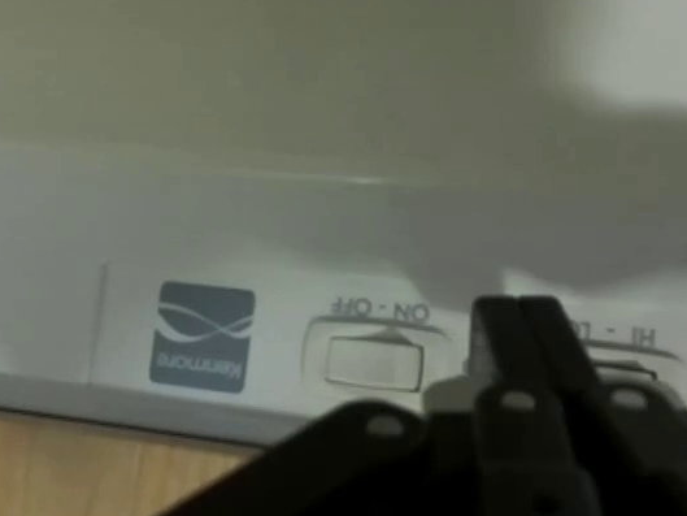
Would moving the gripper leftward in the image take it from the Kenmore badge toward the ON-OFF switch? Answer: No.
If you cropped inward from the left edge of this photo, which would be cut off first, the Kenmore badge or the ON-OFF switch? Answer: The Kenmore badge.
